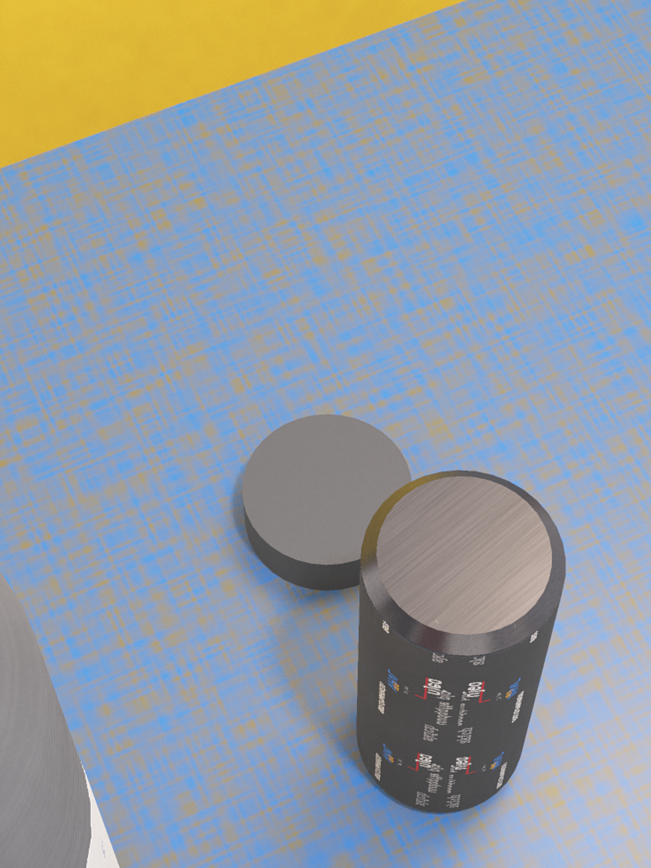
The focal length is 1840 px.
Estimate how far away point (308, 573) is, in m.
0.603
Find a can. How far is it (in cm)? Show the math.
Pixel: (453, 636)
Edge pixels: (359, 638), (549, 645)
Size in the image = sqrt((549 - 359)**2 + (645 - 638)**2) = 190 px
Actual size ~ 5.2 cm
Distance from the camera = focal length * actual size / size in the image = 1840 * 5.2 / 190 = 50.4 cm
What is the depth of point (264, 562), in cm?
61.6
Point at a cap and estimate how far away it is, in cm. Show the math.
Pixel: (319, 497)
Edge pixels: (277, 575), (355, 419)
Size in the image = sqrt((355 - 277)**2 + (575 - 419)**2) = 174 px
Actual size ~ 5.9 cm
Distance from the camera = focal length * actual size / size in the image = 1840 * 5.9 / 174 = 62.4 cm
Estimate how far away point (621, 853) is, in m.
0.569
